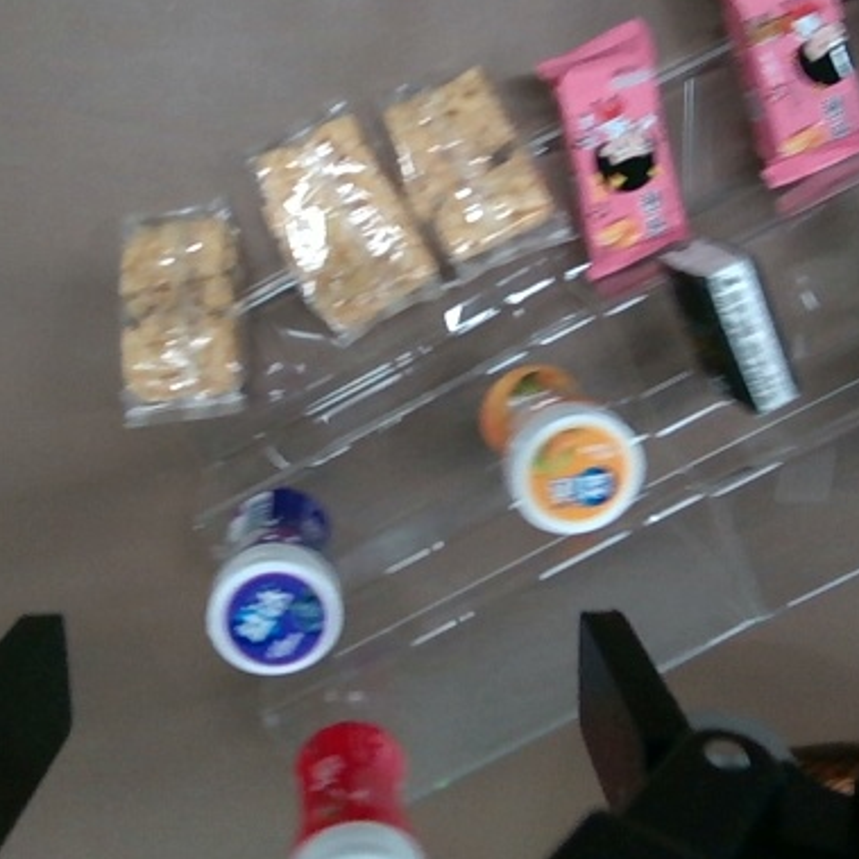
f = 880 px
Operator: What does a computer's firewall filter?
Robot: Network traffic
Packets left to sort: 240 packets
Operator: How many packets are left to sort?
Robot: 240 packets
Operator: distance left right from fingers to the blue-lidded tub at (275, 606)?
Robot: Left 1.5 in.
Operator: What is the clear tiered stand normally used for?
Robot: It is used to display or organise small items on steps.
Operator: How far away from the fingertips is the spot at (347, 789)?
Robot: 10.0 in.
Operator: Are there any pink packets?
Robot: Yes, there are pink packets at the upper right.
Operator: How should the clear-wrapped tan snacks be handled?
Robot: Grip them gently so they don't get crushed.
